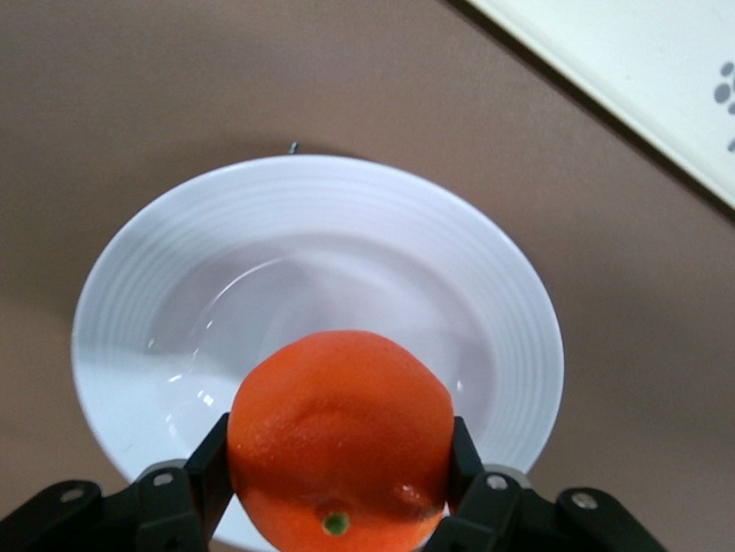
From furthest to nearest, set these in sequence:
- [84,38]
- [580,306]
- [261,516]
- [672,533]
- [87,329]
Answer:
1. [672,533]
2. [580,306]
3. [87,329]
4. [84,38]
5. [261,516]

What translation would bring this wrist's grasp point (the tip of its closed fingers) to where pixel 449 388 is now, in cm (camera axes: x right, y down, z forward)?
(4.9, -0.9, 5.5)

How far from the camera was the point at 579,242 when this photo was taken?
20.0cm

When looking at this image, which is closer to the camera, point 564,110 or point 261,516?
point 261,516

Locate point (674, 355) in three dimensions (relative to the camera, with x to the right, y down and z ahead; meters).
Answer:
(0.152, 0.037, 0.220)

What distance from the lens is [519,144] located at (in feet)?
0.60

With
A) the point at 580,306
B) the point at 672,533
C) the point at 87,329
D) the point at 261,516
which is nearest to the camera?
the point at 261,516

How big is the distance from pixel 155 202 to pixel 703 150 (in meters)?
0.22

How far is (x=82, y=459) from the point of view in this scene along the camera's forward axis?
25.3 centimetres

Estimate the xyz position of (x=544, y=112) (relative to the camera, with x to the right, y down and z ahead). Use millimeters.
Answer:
(70, -68, 178)

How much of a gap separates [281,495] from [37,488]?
0.23 m

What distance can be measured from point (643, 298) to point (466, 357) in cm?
8.8

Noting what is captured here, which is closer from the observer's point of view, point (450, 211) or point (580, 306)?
point (450, 211)

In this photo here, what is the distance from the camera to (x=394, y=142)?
0.606 ft

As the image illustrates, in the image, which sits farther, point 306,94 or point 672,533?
point 672,533

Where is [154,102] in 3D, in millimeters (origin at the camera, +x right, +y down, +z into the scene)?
(-88, -72, 179)

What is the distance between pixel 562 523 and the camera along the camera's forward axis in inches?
3.97

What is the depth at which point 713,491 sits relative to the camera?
0.837ft

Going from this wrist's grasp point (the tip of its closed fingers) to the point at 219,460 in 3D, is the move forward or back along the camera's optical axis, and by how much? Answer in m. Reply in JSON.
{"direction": "back", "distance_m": 0.033}

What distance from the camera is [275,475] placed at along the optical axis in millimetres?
121

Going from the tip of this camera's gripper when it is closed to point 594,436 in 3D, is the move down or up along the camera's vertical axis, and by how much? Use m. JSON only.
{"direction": "down", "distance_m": 0.022}

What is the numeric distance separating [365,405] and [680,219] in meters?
0.17

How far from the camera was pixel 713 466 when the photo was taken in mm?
248

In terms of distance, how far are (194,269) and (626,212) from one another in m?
0.19

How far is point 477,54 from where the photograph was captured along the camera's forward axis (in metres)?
0.17

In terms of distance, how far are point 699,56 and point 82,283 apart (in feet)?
0.91

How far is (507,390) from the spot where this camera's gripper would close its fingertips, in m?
0.08
